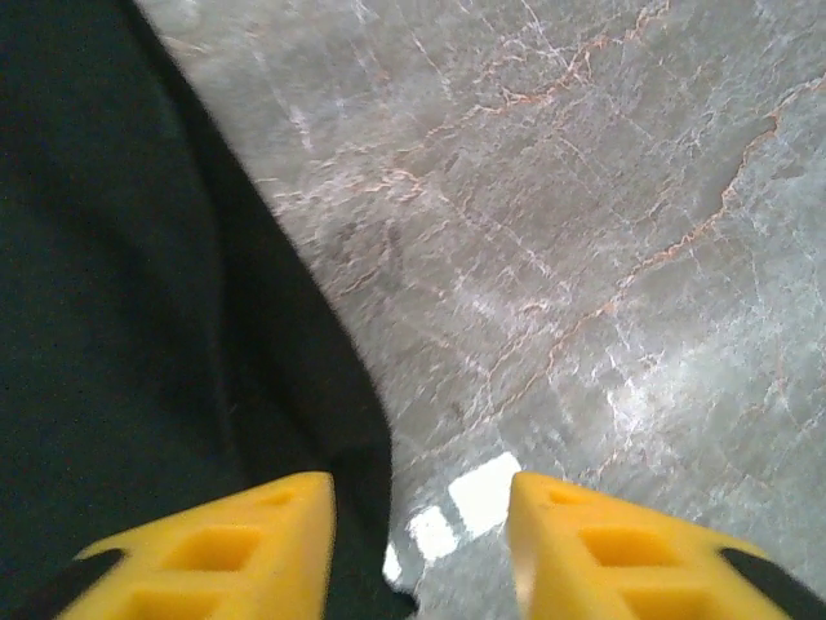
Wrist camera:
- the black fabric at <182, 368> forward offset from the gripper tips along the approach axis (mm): 45
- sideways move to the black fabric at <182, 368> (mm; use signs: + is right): -64
